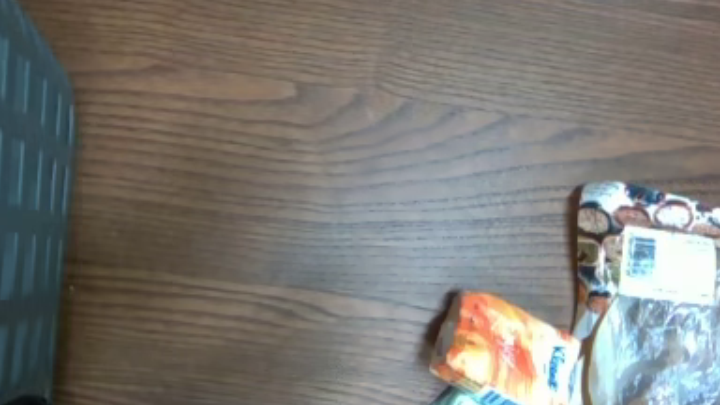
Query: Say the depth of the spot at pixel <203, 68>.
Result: 365 mm.
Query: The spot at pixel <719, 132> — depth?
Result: 392 mm.
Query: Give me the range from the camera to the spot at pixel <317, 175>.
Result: 365 mm.
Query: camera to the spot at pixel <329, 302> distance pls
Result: 358 mm.
